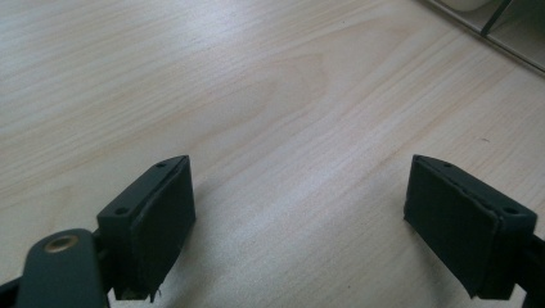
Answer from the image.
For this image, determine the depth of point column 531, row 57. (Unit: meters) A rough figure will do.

around 0.14 m

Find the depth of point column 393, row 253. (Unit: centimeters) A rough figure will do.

around 10 cm

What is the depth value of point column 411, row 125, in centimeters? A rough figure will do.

around 13 cm

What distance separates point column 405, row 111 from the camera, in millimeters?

around 130 mm

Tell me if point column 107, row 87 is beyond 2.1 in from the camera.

yep

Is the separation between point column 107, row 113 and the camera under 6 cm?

nope

